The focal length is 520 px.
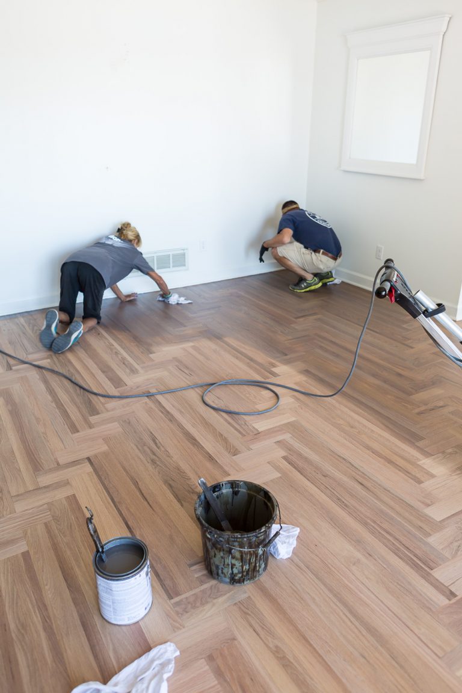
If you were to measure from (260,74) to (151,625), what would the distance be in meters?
4.54

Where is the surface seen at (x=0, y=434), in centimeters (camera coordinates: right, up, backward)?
(-114, -44, -257)

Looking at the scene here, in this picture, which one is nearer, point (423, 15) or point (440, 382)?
point (440, 382)

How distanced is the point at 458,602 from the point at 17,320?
3521 millimetres

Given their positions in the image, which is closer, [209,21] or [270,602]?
[270,602]

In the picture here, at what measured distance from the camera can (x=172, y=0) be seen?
4039 millimetres

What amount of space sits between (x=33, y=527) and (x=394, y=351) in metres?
2.52

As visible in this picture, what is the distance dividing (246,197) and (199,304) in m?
1.28

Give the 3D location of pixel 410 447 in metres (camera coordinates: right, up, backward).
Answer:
(0.86, -0.48, -2.47)

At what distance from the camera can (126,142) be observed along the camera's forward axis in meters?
4.19

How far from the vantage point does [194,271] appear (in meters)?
4.91

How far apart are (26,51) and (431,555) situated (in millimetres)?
3958

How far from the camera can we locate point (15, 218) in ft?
12.9

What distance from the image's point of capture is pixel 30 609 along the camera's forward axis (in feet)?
5.39

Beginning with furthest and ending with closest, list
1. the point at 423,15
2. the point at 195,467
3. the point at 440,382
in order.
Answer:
the point at 423,15 > the point at 440,382 > the point at 195,467

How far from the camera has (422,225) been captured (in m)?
4.23

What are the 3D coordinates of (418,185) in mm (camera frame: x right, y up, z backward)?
(1515, 1296, -4176)

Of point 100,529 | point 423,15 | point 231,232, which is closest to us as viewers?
point 100,529

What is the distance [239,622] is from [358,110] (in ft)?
14.4

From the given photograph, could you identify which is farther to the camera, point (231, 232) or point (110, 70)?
point (231, 232)

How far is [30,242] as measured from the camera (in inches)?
159

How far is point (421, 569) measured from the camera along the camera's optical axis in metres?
1.79

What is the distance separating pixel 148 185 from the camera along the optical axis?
4.40 m
